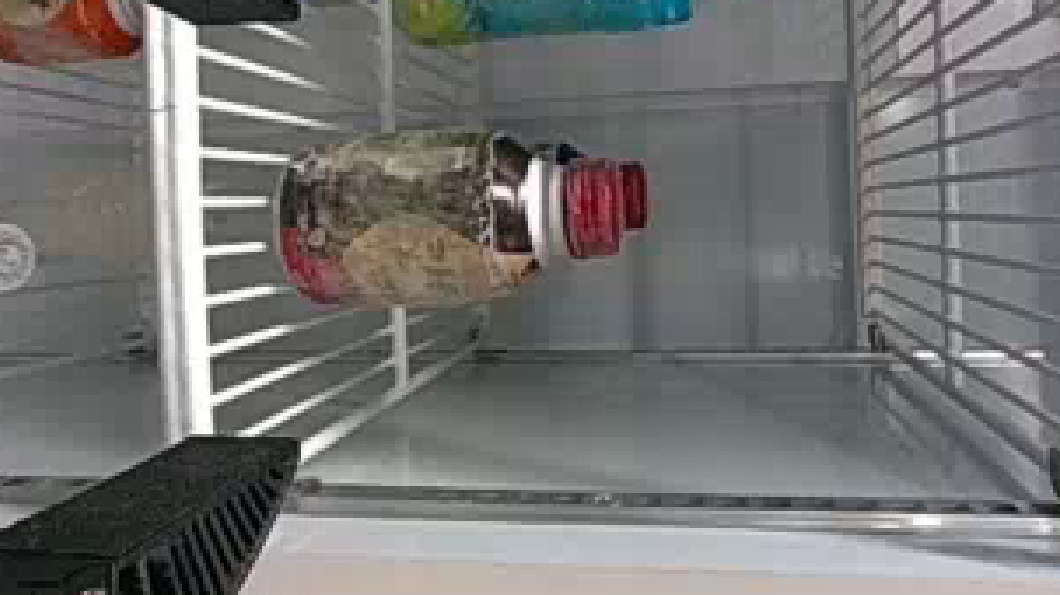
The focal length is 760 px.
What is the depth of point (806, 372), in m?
0.478
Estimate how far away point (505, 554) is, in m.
0.236
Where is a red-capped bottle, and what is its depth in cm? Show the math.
Position in the image: (425, 218)
Edges: (461, 131), (461, 302)
Apparent span = 302 - 131 = 171 px
Actual span ≈ 6.5 cm
Depth = focal length * actual span / apparent span = 760 * 6.5 / 171 = 28.9 cm
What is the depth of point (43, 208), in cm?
46.6
